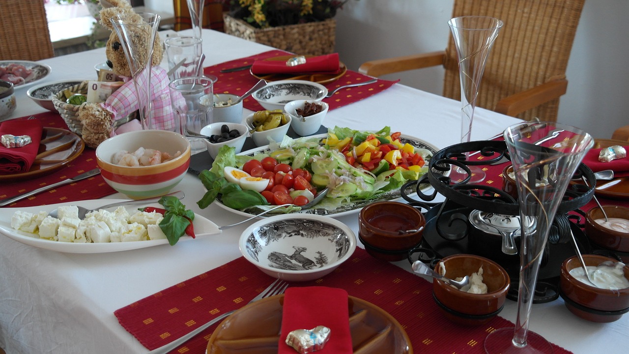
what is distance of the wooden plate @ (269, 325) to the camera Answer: About 88.9 centimetres.
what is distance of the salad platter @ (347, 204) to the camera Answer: About 114.2 centimetres.
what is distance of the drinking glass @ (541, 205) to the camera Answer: About 80.0 centimetres.
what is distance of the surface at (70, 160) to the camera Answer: About 129.0 centimetres.
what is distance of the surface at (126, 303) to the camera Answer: About 95.8 centimetres.
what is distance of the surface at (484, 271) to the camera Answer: About 92.3 centimetres.
